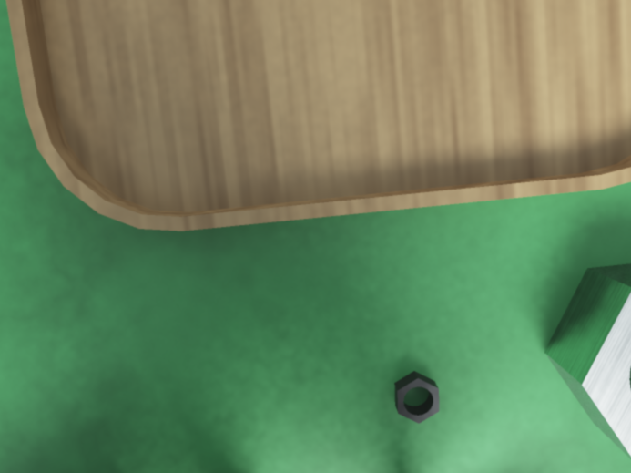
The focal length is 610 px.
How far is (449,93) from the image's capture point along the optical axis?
0.437 feet

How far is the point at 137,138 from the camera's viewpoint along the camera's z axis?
133 millimetres

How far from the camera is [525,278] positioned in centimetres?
14.3

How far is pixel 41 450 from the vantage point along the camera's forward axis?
0.481 feet

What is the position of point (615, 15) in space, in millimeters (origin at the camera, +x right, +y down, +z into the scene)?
(65, -48, 131)

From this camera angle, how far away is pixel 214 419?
146 millimetres

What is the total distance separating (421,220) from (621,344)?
1.91 inches

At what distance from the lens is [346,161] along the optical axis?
135 mm

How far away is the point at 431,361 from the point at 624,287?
0.149ft

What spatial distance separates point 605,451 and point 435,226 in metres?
0.071

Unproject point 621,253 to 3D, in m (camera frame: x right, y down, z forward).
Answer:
(0.071, 0.004, 0.142)

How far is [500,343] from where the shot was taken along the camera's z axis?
145mm

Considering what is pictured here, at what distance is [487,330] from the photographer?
0.144 meters
